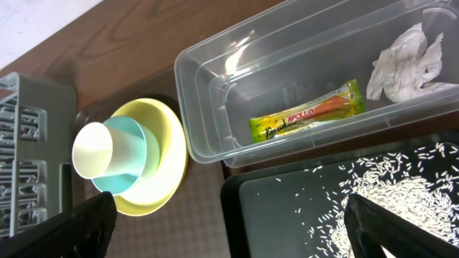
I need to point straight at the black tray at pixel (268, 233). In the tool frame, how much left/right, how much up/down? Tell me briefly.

It's 2.0 inches right and 6.8 inches down.

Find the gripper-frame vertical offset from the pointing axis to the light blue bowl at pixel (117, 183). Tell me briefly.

It's 6.1 inches down in the gripper's frame.

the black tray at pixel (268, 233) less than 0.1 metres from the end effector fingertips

No

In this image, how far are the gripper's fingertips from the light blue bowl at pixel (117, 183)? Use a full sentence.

The separation between the fingertips and the light blue bowl at pixel (117, 183) measures 12.4 inches.

